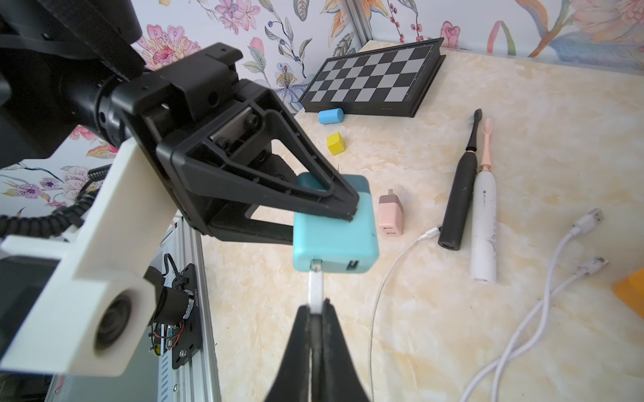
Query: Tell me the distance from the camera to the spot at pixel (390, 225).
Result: 30.9 cm
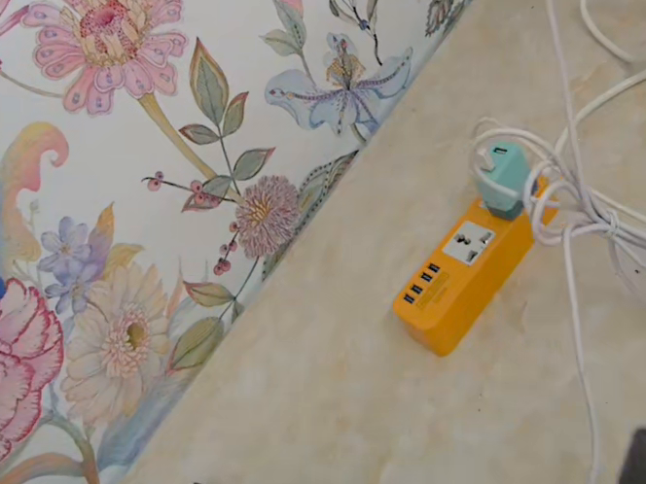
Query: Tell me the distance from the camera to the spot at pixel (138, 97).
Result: 61.6 cm
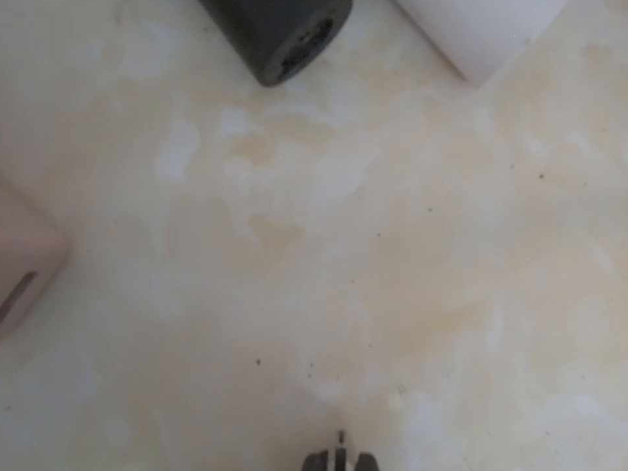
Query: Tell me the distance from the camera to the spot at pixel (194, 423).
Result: 9.6 cm
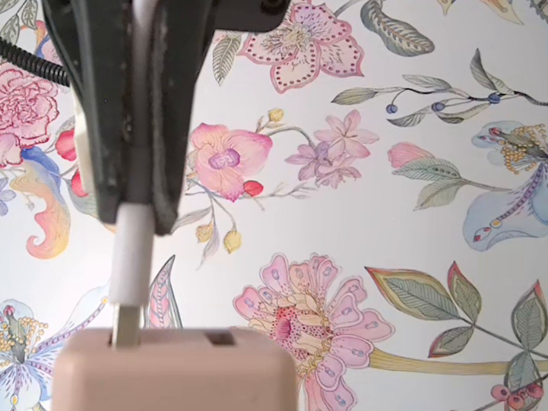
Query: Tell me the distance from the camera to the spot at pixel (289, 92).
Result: 63.2 cm
